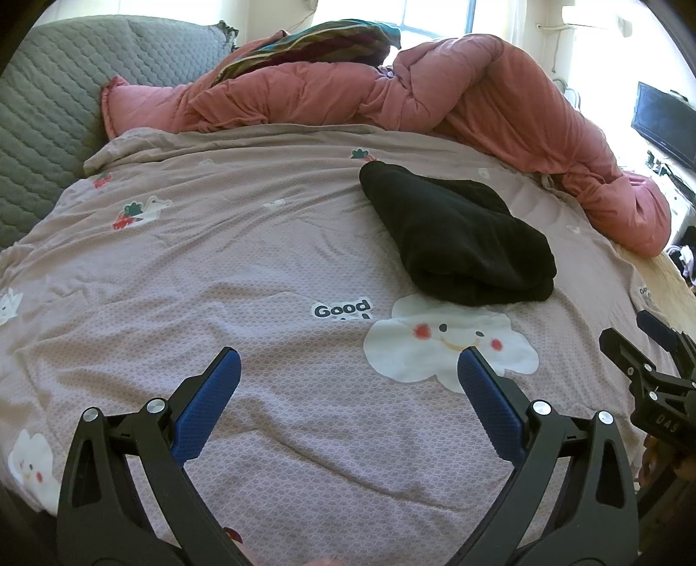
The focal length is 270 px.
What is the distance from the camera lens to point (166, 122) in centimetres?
49.0

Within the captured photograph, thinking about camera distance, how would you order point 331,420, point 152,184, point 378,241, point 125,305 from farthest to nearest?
point 152,184 > point 378,241 > point 125,305 > point 331,420

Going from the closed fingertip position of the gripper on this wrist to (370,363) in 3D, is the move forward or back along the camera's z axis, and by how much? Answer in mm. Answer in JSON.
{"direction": "forward", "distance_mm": 47}

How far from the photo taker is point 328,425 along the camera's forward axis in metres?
0.142

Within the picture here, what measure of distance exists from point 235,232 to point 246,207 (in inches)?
2.35

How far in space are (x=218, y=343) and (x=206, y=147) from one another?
0.505 metres

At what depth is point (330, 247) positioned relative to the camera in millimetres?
287

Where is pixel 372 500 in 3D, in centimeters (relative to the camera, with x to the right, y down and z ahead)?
(1.3, 12.1, 10.8)

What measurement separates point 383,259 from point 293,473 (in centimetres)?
21.4

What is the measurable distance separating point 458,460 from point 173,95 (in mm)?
972

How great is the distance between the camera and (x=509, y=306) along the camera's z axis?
0.235 m

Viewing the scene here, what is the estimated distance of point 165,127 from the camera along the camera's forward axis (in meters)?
0.486

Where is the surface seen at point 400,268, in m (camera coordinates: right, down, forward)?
(0.053, -0.009, 0.268)

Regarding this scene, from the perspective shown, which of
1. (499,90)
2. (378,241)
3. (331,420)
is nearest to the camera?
(331,420)

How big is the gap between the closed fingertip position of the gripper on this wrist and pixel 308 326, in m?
0.065

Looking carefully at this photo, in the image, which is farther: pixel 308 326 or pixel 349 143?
pixel 349 143

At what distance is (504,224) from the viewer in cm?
24.4

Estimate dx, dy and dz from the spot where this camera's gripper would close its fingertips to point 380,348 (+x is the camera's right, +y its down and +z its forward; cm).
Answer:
(2.4, 1.6, 5.6)

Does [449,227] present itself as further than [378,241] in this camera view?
No

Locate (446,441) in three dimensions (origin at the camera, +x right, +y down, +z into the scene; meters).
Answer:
(0.062, 0.102, 0.136)

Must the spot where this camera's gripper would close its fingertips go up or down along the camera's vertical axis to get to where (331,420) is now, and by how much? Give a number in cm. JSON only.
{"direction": "down", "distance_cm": 5.0}

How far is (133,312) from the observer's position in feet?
0.577

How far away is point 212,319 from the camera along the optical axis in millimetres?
193

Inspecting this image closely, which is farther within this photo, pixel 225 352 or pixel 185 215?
pixel 185 215

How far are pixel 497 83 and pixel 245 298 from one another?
0.700 metres

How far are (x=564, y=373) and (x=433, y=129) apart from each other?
0.668 metres

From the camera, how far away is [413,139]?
1.843ft
